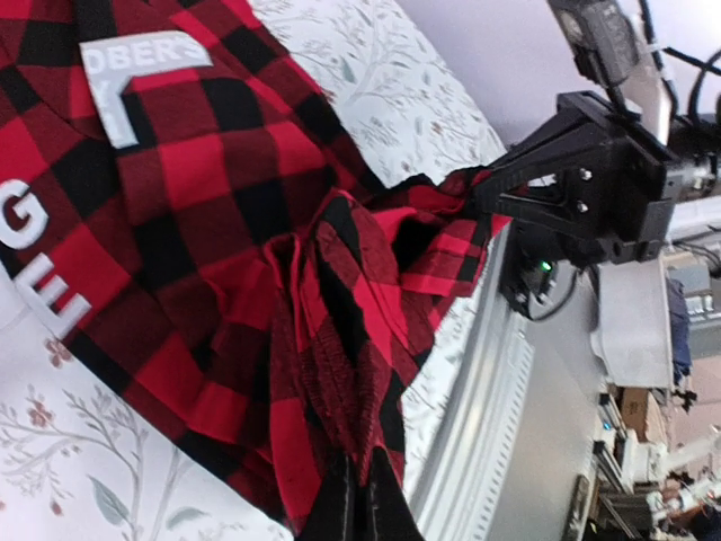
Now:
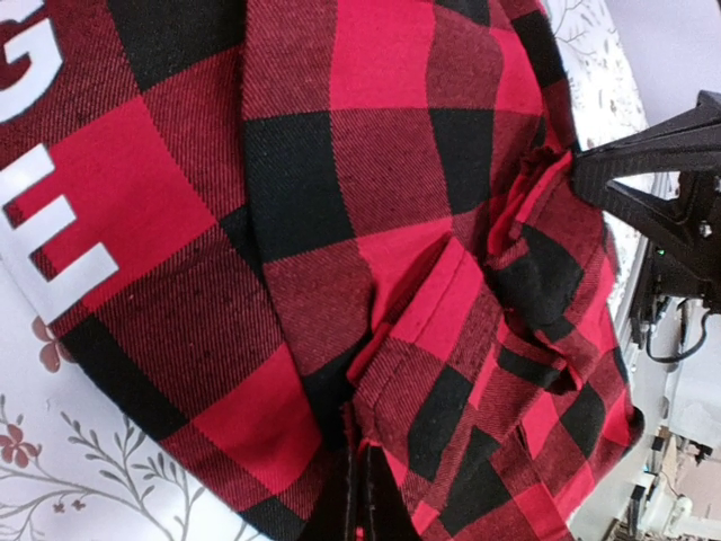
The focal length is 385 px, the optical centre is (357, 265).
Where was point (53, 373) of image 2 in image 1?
[58, 369]
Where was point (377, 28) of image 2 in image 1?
[188, 161]
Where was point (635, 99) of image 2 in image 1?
[470, 111]
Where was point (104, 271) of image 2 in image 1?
[83, 307]
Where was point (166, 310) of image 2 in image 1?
[113, 322]
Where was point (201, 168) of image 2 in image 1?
[118, 252]
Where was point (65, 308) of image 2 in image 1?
[69, 329]
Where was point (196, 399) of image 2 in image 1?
[134, 366]
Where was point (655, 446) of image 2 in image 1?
[603, 402]
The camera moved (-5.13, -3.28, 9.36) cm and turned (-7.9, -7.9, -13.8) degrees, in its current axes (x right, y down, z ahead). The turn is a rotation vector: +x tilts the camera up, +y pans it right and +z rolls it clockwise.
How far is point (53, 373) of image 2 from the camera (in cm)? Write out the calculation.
In image 1: (58, 369)
Lens distortion: too large to triangulate
Depth by eye: about 7.6 cm
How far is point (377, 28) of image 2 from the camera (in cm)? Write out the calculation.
In image 1: (188, 161)
Lens distortion: too large to triangulate
Depth by eye: about 9.2 cm
